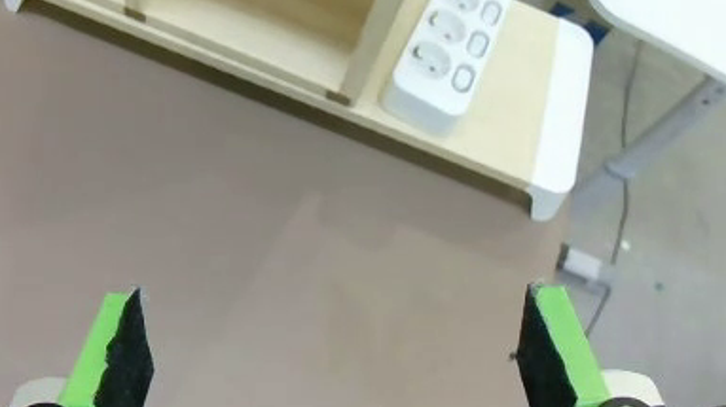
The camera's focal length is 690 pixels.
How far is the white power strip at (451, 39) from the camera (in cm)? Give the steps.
True span ≈ 6.9 cm
Opposite edges: (419, 23), (488, 58)
Span in pixels = √((488 − 419)² + (58 − 23)²) = 77 px
Depth = focal length × true span / span in pixels = 690 × 6.9 / 77 = 61.8 cm
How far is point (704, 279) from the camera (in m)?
1.651
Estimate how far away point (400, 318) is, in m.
0.552
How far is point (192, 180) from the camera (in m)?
0.579
